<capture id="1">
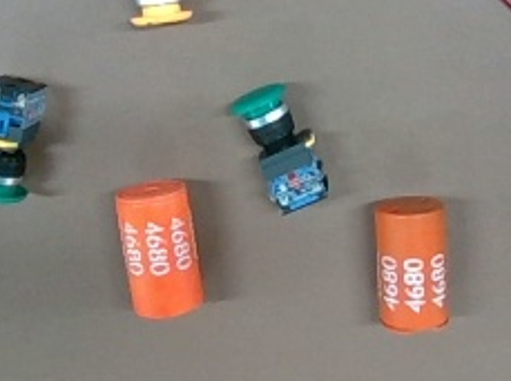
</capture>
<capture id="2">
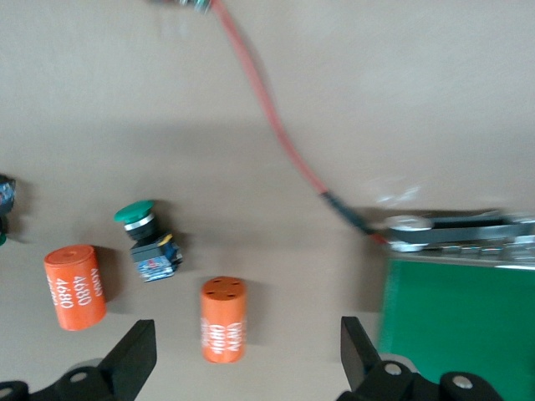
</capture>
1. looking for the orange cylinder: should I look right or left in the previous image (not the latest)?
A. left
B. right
A
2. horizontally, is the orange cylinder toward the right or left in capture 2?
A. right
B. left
B
